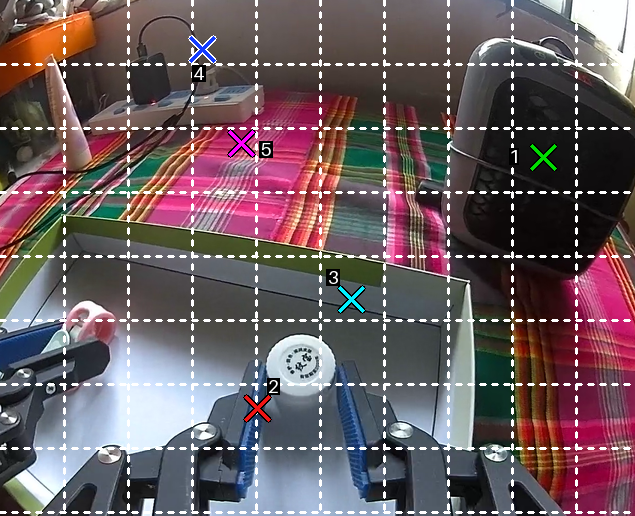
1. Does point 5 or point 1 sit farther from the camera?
Comparing how far point 5 and point 1 are from the camera, the farther is point 5.
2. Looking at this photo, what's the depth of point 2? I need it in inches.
As far as I can tell, point 2 is 3.6 inches from the camera.
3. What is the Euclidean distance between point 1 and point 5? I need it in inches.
distance from point 1 to point 5 is roughly 9.9 inches
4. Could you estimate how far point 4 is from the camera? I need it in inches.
Point 4 appears at a camera distance of 16.0 inches.
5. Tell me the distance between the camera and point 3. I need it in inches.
As far as I can tell, point 3 is 5.9 inches from the camera.
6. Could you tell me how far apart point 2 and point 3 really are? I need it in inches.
distance from point 2 to point 3 is roughly 2.9 inches
